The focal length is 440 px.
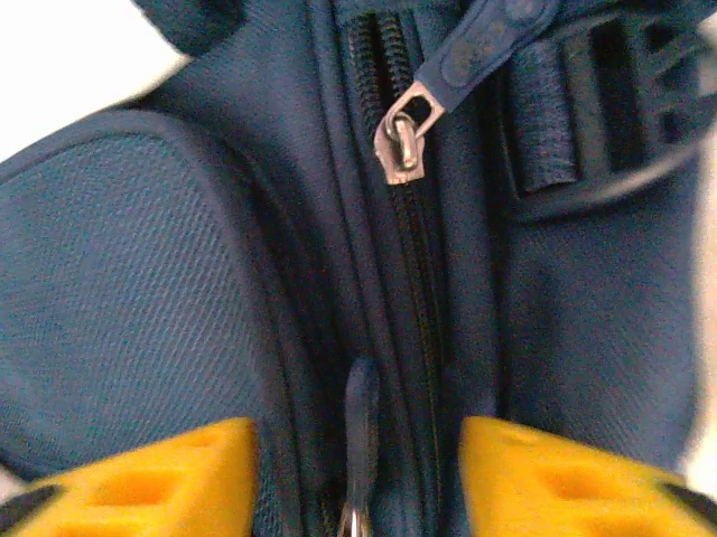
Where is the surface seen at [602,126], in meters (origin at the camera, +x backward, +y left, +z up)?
(-0.079, -0.044, 0.027)

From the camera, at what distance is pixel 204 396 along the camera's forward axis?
0.093 meters

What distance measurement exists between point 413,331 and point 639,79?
61 millimetres

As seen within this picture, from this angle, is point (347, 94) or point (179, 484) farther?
point (347, 94)

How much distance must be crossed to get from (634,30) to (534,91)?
0.059 feet

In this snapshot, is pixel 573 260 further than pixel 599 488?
Yes

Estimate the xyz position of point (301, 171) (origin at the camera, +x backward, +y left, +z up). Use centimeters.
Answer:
(-8.9, 1.2, 2.1)

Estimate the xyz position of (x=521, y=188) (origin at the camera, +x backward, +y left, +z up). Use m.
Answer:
(-0.088, -0.033, 0.017)

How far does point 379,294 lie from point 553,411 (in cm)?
4.8

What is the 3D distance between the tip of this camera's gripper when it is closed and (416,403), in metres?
0.014

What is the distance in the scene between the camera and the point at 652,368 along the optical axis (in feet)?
0.278

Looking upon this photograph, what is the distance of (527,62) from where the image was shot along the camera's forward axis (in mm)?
82

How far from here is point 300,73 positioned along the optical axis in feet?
0.287

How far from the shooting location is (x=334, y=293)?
0.303ft

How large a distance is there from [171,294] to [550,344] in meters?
0.082

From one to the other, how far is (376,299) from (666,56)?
66 mm

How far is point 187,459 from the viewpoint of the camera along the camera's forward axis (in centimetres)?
7.2

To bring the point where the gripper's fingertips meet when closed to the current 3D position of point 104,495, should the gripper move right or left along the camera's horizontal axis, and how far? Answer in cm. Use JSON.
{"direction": "left", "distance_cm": 3.8}

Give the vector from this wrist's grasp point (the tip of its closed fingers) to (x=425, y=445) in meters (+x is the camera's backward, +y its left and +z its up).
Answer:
(-0.002, -0.014, -0.002)

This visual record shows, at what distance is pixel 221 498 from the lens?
71 mm

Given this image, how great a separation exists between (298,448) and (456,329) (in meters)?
0.041

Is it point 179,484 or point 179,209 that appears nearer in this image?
point 179,484

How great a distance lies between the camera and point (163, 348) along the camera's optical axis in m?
0.094

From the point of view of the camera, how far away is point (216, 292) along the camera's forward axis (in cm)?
8.7
